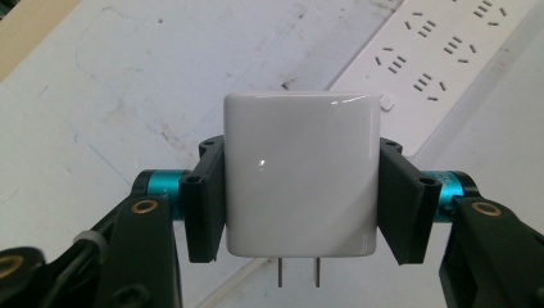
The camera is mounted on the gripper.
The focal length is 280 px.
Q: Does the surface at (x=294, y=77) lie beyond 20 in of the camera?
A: no
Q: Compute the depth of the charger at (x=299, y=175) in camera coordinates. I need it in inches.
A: Close to 3.4 in.
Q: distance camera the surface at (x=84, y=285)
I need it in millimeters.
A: 60 mm or so.
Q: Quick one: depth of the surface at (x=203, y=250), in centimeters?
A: Depth: 7.9 cm.
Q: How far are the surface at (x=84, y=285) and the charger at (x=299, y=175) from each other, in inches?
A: I get 2.4 in.
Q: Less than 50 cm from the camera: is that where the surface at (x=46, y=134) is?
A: yes
